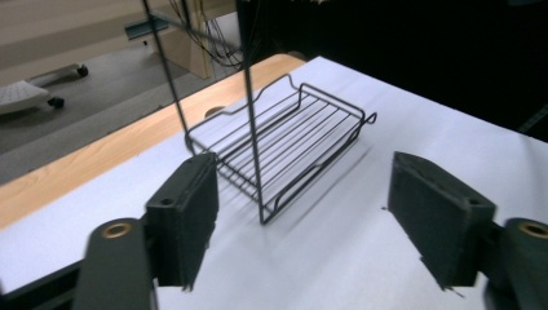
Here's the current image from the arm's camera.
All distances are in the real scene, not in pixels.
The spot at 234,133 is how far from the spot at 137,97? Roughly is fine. 55in
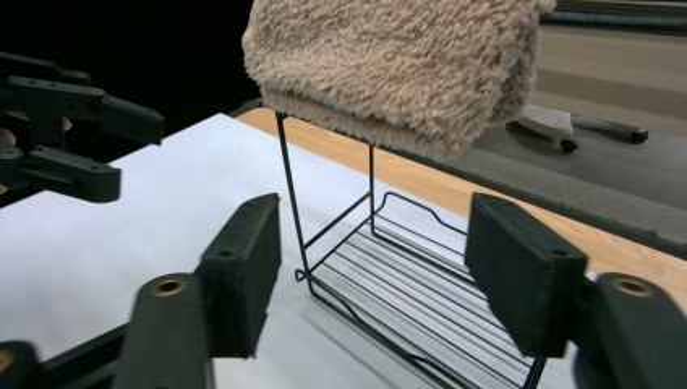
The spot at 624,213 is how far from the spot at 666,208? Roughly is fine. 6in
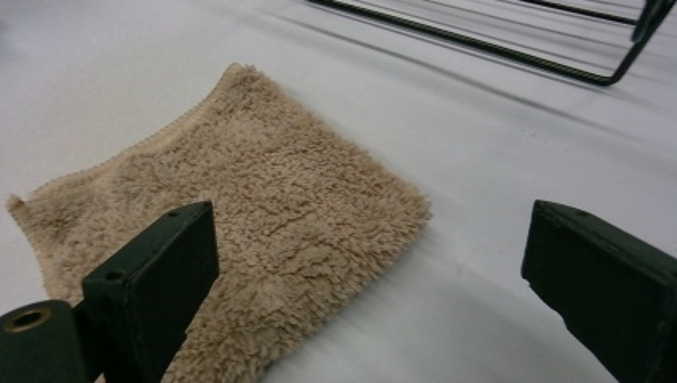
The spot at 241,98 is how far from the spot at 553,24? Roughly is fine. 7in
